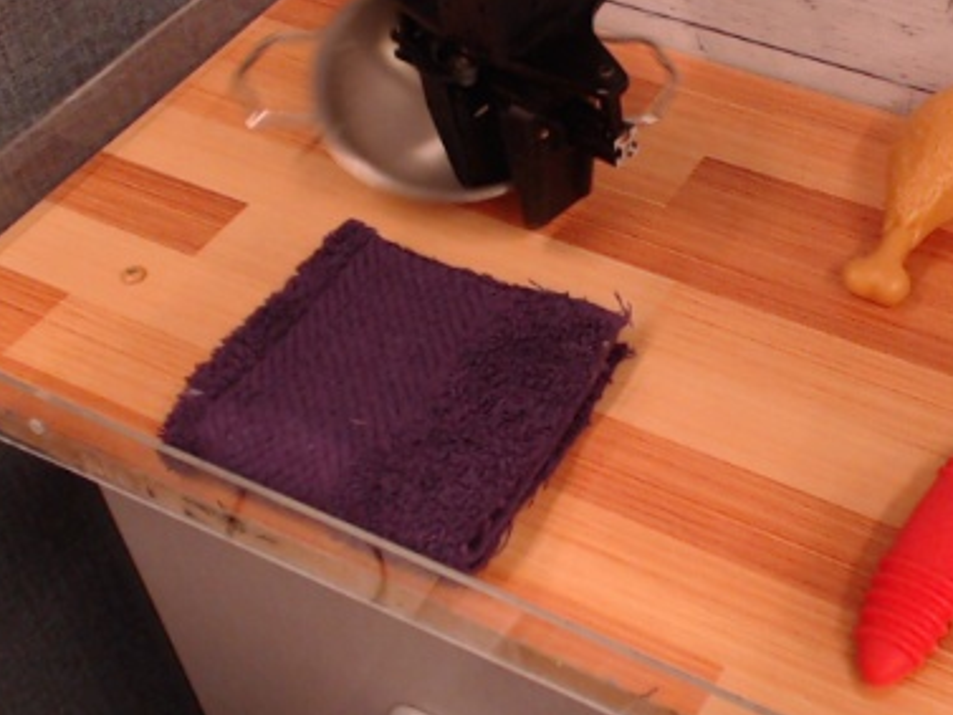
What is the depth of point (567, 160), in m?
0.497
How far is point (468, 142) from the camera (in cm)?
51.0
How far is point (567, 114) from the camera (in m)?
0.466
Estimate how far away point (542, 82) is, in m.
0.466
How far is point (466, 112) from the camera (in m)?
0.502
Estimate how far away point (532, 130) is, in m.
0.466
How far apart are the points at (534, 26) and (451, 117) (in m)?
0.051
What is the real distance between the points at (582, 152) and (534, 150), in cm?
3.0
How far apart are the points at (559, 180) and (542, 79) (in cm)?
4.2
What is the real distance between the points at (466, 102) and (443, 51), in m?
0.020
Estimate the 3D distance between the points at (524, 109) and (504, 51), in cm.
1.8
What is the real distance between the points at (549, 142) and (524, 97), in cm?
1.6
